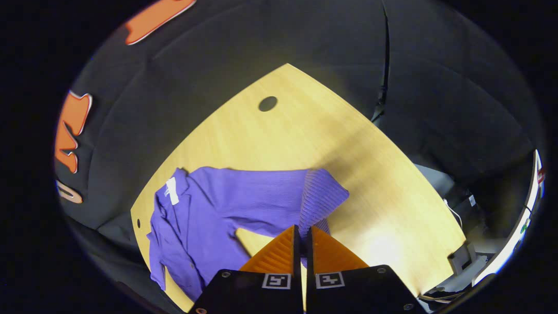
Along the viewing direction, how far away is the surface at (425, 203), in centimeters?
17.1 cm.

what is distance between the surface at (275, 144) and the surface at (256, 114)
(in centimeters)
12.4 cm.

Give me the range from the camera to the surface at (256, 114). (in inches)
15.9 in.

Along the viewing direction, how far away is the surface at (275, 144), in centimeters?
34.2 cm.

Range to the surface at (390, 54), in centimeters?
39.2 cm.

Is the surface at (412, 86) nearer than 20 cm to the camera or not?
No.

